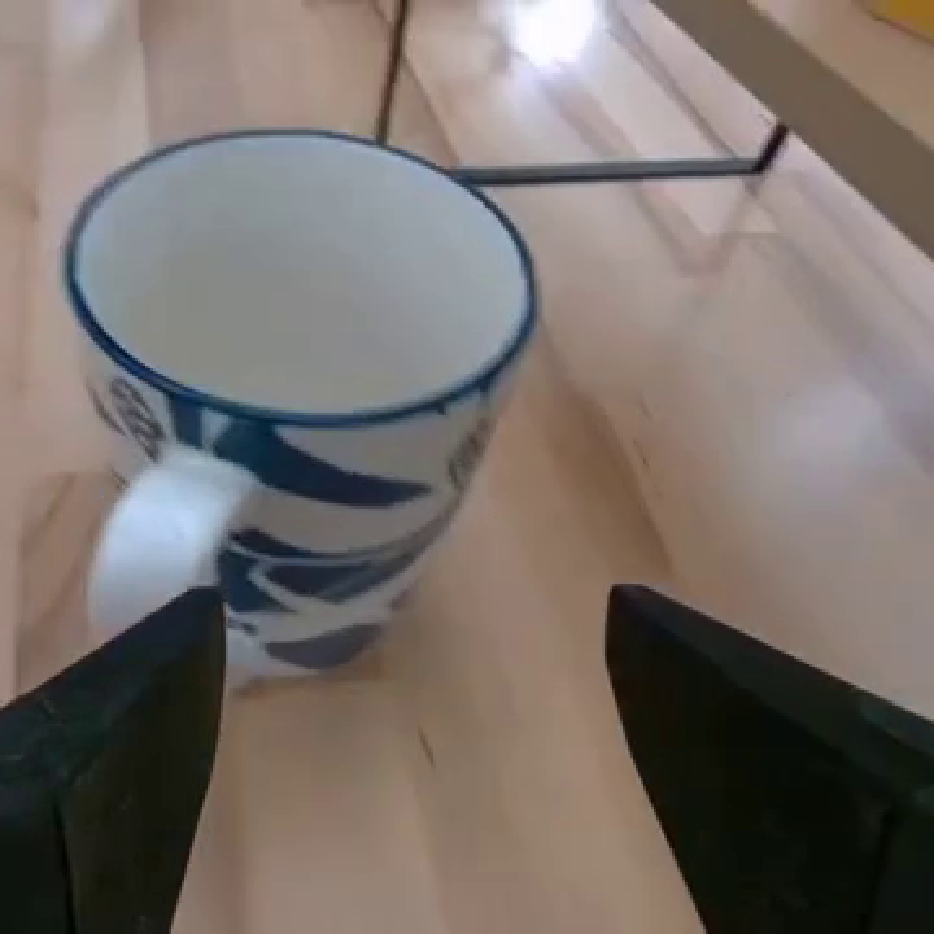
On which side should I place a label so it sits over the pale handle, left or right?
left
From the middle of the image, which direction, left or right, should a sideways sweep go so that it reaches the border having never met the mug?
right
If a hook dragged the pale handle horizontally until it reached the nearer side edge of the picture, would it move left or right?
left
